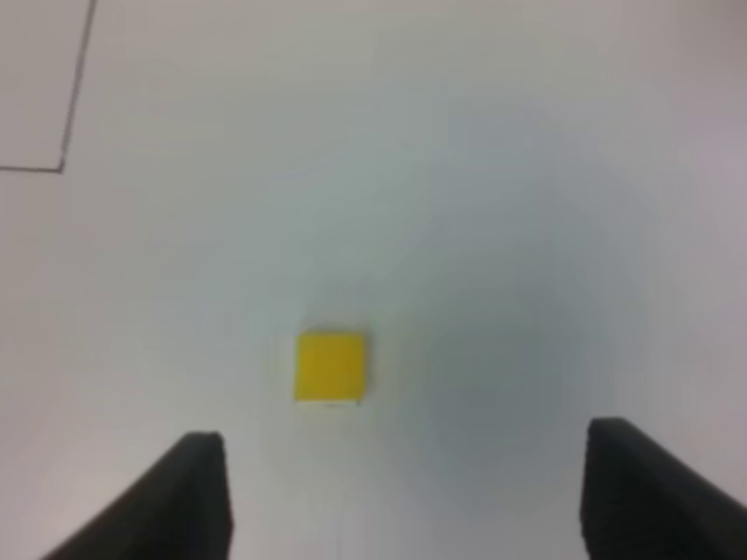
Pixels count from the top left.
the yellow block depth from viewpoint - 16.0 inches
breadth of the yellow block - 1.5 inches
